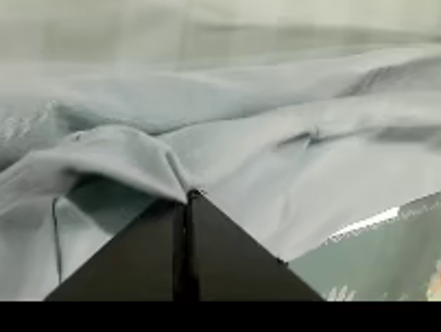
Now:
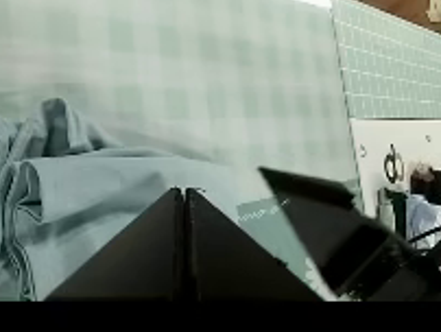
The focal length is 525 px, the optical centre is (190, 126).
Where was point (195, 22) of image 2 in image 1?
out of view
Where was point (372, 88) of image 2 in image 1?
out of view
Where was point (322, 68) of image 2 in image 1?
out of view
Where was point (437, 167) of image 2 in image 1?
out of view
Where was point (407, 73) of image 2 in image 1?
out of view
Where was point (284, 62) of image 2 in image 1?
out of view
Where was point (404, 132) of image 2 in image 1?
out of view
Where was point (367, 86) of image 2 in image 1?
out of view
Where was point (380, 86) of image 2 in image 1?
out of view
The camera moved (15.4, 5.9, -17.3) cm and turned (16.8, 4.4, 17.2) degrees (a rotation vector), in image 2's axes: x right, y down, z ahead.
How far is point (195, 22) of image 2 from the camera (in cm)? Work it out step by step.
Same point in image 1: out of view, so can't triangulate
Estimated depth ≈ 67.6 cm
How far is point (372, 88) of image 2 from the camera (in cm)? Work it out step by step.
Same point in image 1: out of view, so can't triangulate
Estimated depth ≈ 106.6 cm
